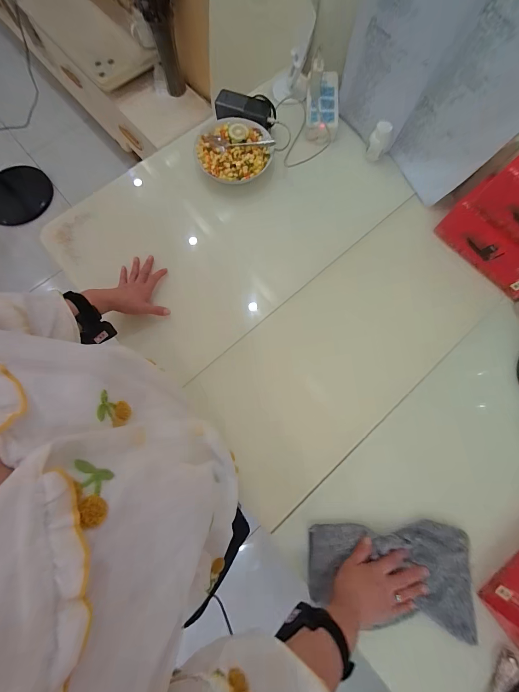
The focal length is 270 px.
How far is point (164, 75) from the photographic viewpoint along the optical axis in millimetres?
1480

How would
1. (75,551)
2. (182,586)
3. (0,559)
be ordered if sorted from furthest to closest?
(182,586) → (75,551) → (0,559)

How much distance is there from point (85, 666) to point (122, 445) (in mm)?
128

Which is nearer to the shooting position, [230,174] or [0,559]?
[0,559]

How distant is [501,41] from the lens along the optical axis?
0.434m

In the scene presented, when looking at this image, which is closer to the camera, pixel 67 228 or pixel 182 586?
pixel 182 586

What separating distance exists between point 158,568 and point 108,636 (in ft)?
0.149

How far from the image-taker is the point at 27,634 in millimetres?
126

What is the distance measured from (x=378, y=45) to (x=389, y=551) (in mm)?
925

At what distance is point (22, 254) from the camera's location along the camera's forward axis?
173.4 cm

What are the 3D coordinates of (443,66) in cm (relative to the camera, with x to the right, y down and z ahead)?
(33.7, -51.1, 49.6)

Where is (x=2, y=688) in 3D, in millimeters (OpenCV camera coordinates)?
(-107, 142, 112)

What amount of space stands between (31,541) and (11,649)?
4.0 centimetres

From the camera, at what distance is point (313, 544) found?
1.476ft

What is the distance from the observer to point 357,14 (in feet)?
1.705

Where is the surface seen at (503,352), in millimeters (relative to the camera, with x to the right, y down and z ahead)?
(494, 13, 548)

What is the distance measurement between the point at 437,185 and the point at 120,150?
2.345 meters

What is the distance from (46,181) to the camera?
1.758 metres

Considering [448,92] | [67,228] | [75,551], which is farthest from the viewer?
[67,228]

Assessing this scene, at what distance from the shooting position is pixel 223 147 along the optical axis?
0.624m

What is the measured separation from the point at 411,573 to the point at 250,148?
0.892 meters

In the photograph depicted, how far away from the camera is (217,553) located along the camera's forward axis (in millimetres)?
382

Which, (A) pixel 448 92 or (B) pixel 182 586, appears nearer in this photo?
(B) pixel 182 586
